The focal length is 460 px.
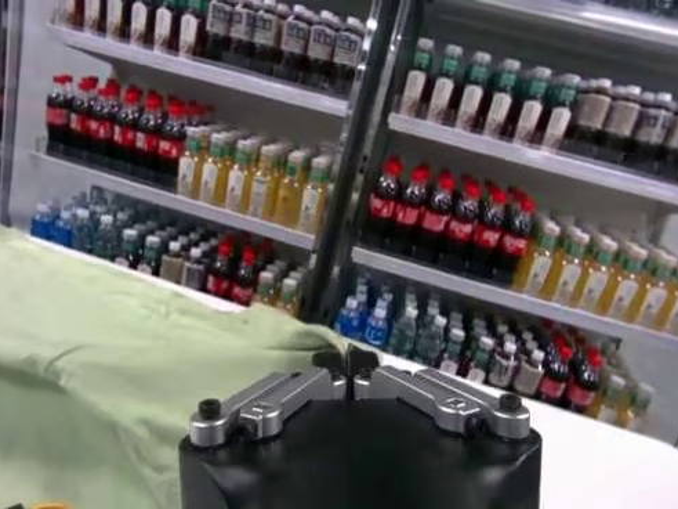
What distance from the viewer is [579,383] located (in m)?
1.19

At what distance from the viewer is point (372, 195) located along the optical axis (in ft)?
3.94

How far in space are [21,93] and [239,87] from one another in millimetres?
630

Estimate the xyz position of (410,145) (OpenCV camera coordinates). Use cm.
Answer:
(22.4, -33.8, 143.8)

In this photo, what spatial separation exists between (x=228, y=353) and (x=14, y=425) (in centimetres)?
16.9

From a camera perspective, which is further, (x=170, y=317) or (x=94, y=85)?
(x=94, y=85)

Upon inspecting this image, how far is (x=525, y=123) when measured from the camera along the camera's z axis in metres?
1.14

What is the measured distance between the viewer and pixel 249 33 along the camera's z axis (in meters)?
1.20

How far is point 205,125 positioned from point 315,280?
610 mm

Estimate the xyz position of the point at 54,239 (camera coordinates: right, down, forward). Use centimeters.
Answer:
(-85.0, -4.3, 134.9)

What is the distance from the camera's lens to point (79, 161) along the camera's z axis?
1310 mm

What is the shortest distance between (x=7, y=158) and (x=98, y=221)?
0.955ft

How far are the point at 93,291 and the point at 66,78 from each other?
114.4cm

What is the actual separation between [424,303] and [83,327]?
1.09 meters

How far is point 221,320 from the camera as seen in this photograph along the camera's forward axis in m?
0.47

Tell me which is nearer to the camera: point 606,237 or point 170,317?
point 170,317

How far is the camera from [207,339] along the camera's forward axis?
1.421 ft

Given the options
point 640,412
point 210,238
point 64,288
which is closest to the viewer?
point 64,288

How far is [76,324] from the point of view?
15.91 inches

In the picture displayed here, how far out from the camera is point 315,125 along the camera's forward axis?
1.48m

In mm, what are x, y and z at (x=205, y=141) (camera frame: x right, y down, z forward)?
(-372, -311, 1266)

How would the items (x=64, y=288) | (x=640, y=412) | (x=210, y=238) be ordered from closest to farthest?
(x=64, y=288)
(x=640, y=412)
(x=210, y=238)

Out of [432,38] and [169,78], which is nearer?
[432,38]
